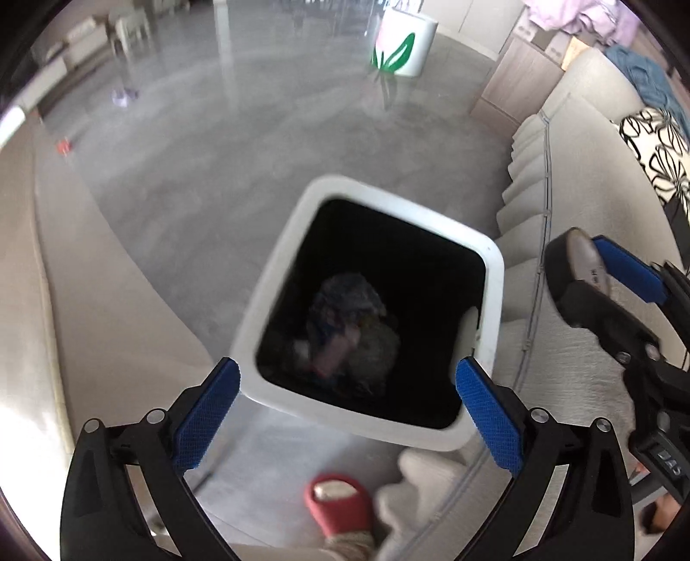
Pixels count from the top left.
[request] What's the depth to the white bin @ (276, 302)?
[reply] ~0.179 m
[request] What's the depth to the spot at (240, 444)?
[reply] ~0.371 m
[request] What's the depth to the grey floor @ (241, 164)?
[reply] ~0.546 m
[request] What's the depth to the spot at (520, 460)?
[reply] ~0.053 m
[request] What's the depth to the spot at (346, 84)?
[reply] ~0.727 m
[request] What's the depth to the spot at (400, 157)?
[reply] ~0.618 m
